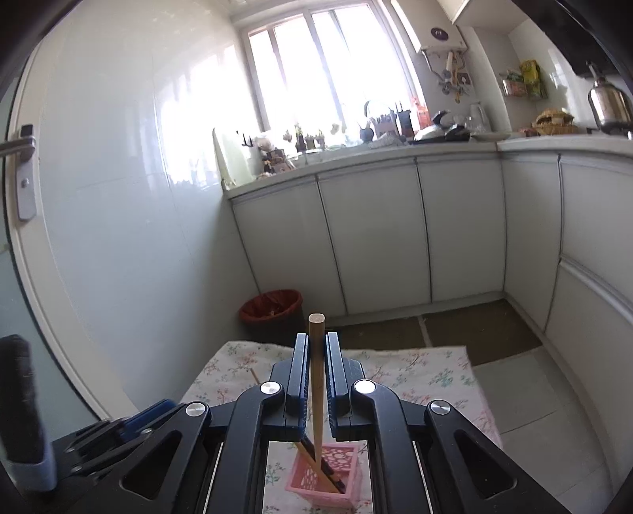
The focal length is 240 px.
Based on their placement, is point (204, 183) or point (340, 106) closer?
point (204, 183)

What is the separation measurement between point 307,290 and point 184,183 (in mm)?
685

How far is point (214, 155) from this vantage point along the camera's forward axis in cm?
87.9

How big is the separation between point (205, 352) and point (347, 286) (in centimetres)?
64.0

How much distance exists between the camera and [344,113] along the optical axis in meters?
1.28

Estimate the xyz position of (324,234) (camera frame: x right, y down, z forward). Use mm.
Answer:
(26, -178, 978)

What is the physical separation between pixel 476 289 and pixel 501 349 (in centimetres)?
33.3

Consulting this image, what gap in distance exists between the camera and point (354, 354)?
52.4 centimetres

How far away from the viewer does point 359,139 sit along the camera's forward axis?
132.1cm

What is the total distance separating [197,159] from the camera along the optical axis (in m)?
0.77

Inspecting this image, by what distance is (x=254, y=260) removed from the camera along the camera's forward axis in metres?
1.08

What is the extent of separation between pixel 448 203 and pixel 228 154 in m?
0.98

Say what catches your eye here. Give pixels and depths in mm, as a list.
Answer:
- pink slotted basket [305, 480]: 217 mm

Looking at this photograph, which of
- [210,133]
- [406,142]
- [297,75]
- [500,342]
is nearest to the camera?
[500,342]

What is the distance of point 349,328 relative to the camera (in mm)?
1155

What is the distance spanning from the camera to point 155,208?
1.870 ft

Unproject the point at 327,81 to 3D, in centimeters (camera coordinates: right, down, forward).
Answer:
(6.2, -128.5, 120.7)

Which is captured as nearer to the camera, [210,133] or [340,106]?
[210,133]
